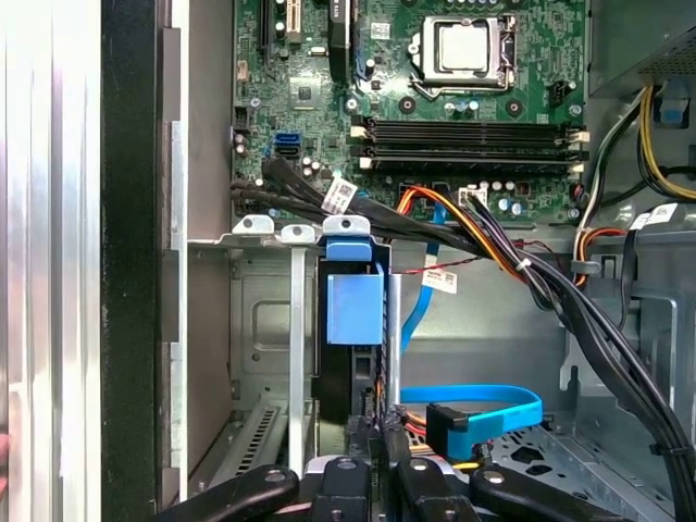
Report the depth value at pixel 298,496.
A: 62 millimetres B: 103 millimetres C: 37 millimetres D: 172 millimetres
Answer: B: 103 millimetres
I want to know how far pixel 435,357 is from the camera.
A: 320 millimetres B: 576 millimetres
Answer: A: 320 millimetres
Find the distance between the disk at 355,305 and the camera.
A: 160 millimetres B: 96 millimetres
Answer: A: 160 millimetres
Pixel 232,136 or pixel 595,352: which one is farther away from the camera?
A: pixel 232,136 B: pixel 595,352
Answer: A: pixel 232,136
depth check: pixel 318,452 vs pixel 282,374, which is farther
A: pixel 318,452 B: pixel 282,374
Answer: B: pixel 282,374
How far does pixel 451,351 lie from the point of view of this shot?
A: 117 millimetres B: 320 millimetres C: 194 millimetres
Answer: B: 320 millimetres
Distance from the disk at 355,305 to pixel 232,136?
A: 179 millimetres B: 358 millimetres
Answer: A: 179 millimetres
